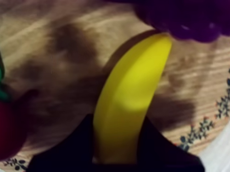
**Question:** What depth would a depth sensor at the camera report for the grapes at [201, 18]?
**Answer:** 7.6 centimeters.

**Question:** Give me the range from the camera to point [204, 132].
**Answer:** 13.9 centimeters.

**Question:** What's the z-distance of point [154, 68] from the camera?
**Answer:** 10.2 centimeters.

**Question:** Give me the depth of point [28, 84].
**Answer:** 12.0 centimeters.

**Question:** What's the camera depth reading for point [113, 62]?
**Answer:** 12.0 centimeters.

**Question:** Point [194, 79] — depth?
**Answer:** 12.7 centimeters.

